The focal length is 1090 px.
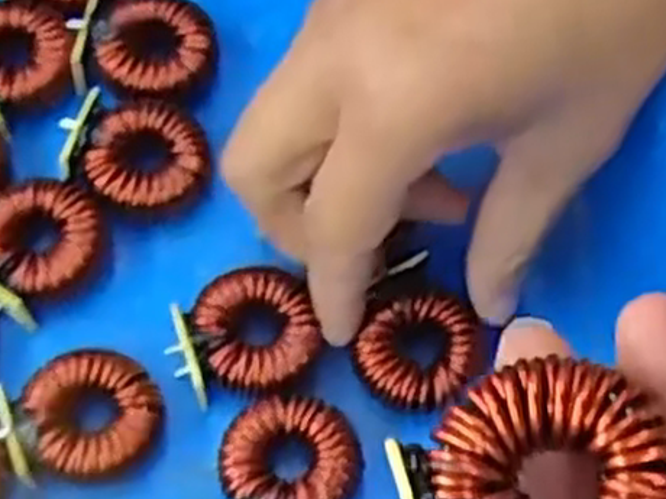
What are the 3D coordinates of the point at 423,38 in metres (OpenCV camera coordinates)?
(0.018, -0.042, 0.227)

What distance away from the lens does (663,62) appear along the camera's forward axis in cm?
24.1

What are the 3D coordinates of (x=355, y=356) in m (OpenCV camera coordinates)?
(0.006, 0.029, 0.290)

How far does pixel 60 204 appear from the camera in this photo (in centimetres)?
31.0

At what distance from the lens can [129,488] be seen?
0.29 m

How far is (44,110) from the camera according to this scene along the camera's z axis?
13.22 inches

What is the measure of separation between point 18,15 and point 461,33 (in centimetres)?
16.7

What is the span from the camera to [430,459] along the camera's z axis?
0.506 ft

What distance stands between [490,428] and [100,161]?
19.1 centimetres

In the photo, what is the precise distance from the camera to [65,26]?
33.4cm

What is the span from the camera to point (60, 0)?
34.3 centimetres

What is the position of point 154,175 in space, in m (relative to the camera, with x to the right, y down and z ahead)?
(-0.051, -0.020, 0.316)

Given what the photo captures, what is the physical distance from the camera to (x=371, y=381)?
0.942ft

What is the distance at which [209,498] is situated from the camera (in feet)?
0.95
